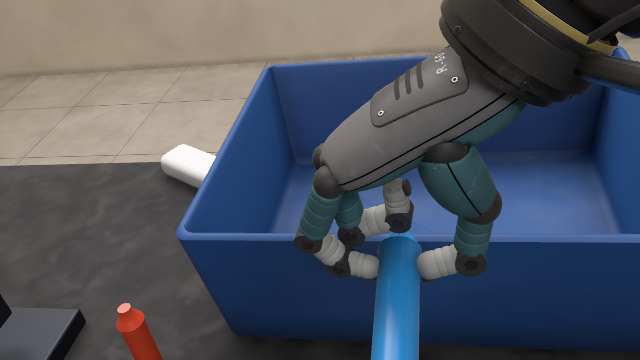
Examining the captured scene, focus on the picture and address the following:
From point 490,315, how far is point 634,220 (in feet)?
0.585

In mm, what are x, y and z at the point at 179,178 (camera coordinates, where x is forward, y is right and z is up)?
(717, -175, 2)

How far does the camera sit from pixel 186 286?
1.878 ft

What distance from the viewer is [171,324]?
534 mm

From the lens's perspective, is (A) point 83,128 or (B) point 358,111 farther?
(A) point 83,128

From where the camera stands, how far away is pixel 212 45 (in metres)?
2.975

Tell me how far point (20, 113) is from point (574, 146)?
2871 mm

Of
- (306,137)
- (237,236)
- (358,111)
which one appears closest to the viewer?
(358,111)

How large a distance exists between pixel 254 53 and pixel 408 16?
0.802 m

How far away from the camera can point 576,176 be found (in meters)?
0.616

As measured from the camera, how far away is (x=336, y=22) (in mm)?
2795

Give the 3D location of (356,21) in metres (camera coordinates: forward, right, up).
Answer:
(2.776, 0.176, 0.763)

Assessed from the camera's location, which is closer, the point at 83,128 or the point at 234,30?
the point at 83,128

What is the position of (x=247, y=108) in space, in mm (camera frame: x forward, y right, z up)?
(585, -74, 73)

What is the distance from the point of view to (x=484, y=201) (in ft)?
0.765

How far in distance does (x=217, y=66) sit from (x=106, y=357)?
2640 millimetres

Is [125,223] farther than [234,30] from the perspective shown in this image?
No

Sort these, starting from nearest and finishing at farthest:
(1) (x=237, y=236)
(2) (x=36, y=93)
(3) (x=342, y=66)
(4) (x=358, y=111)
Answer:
(4) (x=358, y=111)
(1) (x=237, y=236)
(3) (x=342, y=66)
(2) (x=36, y=93)

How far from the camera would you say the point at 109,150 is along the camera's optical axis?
2.441 m

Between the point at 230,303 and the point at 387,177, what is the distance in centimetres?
28.5

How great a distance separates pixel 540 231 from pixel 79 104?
2.742 m

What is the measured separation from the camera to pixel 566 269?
0.389 meters

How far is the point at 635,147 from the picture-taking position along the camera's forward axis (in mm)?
515
